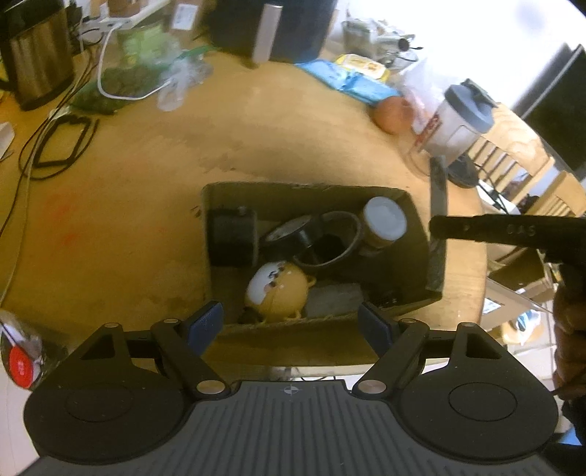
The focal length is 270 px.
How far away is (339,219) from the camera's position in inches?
11.77

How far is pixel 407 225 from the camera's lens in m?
0.30

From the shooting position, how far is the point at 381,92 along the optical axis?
491 millimetres

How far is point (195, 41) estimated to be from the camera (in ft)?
1.63

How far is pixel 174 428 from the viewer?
4.3 centimetres

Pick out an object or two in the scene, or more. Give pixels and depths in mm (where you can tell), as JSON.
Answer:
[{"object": "white-lidded jar", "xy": [385, 220], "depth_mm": 289}, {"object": "clear case", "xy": [333, 300]}, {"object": "black ring", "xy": [330, 238]}, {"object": "open cardboard box", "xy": [304, 192], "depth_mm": 280}, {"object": "black cylinder", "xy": [231, 238], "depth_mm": 242}, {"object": "yellow round toy", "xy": [278, 289], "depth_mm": 237}]

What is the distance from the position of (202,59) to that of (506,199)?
970 mm

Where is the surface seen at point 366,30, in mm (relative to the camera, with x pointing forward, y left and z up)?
(464, -173, 490)

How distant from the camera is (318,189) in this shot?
11.01 inches

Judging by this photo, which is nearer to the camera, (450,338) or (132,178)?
(450,338)

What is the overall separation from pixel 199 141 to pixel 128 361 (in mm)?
355

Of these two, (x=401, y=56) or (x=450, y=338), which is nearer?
(x=450, y=338)

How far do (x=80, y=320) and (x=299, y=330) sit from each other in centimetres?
24.2

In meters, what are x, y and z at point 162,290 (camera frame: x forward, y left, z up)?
(0.261, 0.135, -0.049)

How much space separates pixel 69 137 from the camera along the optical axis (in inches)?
12.02

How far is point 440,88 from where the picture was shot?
1.409 feet

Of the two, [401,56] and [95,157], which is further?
[401,56]
